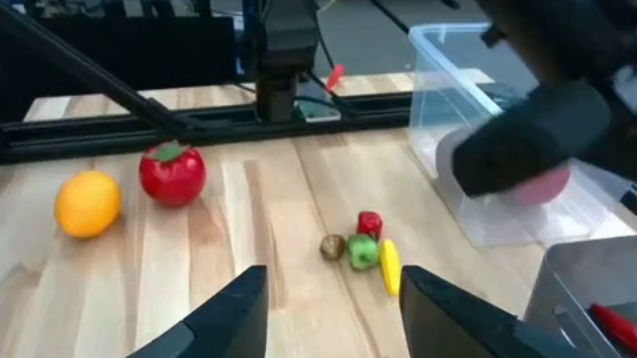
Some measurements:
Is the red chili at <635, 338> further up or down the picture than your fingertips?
In the picture, the red chili at <635, 338> appears further down.
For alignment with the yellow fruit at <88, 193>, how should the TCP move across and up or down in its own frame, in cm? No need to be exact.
To center the yellow fruit at <88, 193> on the tool axis, the gripper moves 22 cm left and 7 cm down.
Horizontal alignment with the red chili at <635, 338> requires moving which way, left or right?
Confirmed: right.
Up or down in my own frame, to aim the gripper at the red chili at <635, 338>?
To aim directly at the red chili at <635, 338>, the end effector must shift, in its own frame, down.
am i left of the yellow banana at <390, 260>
yes
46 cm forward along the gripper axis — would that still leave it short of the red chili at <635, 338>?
no
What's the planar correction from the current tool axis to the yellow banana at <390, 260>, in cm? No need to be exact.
It's 7 cm right and 12 cm down in the gripper's frame.
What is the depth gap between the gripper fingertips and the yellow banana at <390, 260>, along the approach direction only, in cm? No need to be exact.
Estimated 27 cm.
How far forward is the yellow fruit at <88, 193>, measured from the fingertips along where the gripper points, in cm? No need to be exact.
Something like 30 cm.
